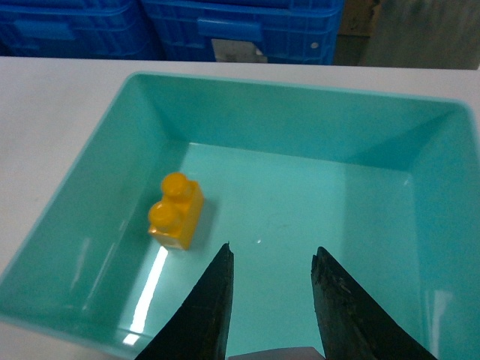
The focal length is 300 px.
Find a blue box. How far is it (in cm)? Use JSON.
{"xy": [290, 37], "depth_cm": 45.3}
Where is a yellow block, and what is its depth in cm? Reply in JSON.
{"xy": [174, 217], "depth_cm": 26.0}
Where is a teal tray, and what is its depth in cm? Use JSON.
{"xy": [367, 176], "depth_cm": 32.2}
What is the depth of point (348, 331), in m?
0.07
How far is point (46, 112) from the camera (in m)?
0.43
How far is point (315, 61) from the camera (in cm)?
48.3
